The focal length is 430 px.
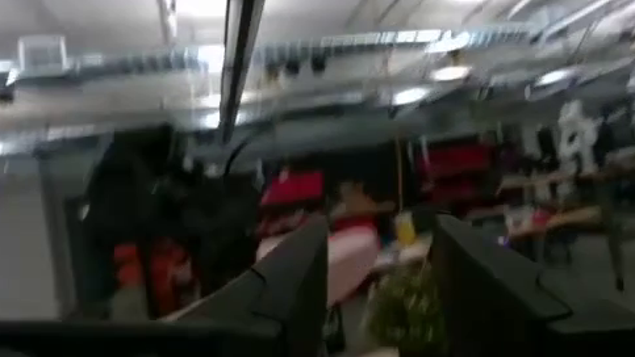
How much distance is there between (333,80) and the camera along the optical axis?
468.4 cm

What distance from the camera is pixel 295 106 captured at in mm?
4663

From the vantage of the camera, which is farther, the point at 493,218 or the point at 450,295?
the point at 493,218

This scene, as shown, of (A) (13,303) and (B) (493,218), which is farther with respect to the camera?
(A) (13,303)

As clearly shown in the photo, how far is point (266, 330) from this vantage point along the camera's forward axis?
5.5 cm

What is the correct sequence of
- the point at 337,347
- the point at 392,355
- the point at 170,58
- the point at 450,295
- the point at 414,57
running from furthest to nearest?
the point at 414,57, the point at 170,58, the point at 337,347, the point at 392,355, the point at 450,295

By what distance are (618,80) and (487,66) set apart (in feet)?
4.462

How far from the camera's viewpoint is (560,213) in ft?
9.261

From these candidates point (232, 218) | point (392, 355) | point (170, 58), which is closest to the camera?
point (232, 218)

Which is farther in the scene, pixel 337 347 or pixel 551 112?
pixel 551 112

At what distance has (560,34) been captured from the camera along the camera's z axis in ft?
14.839

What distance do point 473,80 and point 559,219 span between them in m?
2.479

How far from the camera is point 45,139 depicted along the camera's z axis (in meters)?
4.006

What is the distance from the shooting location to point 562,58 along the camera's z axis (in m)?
4.552

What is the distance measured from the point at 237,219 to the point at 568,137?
12.024 feet

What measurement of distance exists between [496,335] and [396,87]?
4891mm

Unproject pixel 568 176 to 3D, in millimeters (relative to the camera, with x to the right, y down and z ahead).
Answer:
(2065, -16, 3396)

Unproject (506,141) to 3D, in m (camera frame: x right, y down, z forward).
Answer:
(2.087, -0.414, 4.582)

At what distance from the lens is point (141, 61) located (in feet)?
12.161

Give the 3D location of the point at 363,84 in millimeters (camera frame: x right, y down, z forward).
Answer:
(520, -1060, 4742)

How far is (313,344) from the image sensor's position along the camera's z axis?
8.4 centimetres

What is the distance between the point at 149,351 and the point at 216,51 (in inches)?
161.08

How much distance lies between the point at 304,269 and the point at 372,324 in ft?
2.248
